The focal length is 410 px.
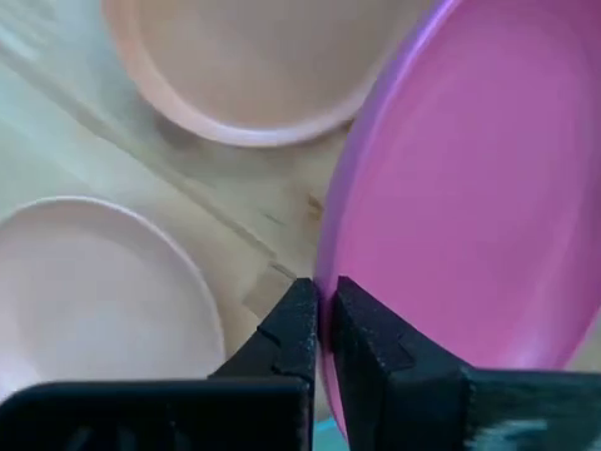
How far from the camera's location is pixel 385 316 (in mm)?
81

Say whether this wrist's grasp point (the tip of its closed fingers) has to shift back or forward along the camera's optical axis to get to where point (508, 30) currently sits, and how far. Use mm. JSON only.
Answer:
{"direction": "forward", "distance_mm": 34}

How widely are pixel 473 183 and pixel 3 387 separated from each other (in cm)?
35.2

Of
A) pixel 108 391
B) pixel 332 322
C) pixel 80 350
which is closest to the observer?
pixel 108 391

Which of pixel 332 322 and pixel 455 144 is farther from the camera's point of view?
pixel 455 144

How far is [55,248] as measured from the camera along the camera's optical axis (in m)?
0.289

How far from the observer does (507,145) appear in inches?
6.52

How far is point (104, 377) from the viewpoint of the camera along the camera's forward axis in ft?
0.997

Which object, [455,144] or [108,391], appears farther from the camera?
[455,144]

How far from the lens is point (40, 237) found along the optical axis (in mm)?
288

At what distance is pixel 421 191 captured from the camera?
0.141m

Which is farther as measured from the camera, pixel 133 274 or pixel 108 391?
pixel 133 274

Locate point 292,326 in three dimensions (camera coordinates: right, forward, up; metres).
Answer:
(-0.002, 0.076, -0.019)

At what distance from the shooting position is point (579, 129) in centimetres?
18.6

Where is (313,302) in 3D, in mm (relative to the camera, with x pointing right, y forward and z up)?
(3, 88, -17)

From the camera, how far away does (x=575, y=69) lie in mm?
167

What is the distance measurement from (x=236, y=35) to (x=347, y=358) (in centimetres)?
22.4

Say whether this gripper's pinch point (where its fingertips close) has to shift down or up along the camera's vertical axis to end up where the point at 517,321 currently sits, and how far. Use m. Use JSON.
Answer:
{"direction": "down", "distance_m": 0.027}

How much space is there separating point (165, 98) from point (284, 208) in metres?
0.104

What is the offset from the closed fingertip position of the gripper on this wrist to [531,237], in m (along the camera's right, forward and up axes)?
(0.101, 0.083, 0.013)

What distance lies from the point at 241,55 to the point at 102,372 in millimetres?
253

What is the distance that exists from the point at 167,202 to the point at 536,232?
0.217 metres

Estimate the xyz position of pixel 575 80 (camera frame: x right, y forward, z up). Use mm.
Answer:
(113, 170, 59)

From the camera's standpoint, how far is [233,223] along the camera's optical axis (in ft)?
0.882

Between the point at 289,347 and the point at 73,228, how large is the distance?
0.889ft

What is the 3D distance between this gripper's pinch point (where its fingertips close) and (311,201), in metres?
0.154

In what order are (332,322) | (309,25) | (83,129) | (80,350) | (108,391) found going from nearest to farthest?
(108,391)
(332,322)
(309,25)
(83,129)
(80,350)
